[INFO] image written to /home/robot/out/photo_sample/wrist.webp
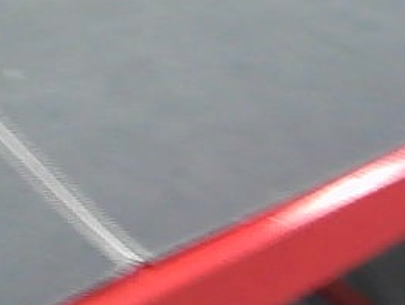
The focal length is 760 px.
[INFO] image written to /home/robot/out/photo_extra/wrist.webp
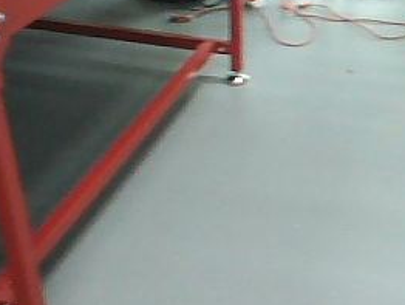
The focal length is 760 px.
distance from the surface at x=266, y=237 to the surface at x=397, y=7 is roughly 1578 mm
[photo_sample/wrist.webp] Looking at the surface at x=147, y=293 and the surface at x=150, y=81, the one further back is the surface at x=150, y=81.
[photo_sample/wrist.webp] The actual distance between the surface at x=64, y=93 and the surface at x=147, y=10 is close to 281 mm.
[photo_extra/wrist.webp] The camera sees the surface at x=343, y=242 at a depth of 1829 mm.
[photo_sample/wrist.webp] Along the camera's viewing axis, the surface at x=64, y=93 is 948 mm out.
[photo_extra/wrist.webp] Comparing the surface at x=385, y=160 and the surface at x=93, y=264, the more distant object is the surface at x=385, y=160.
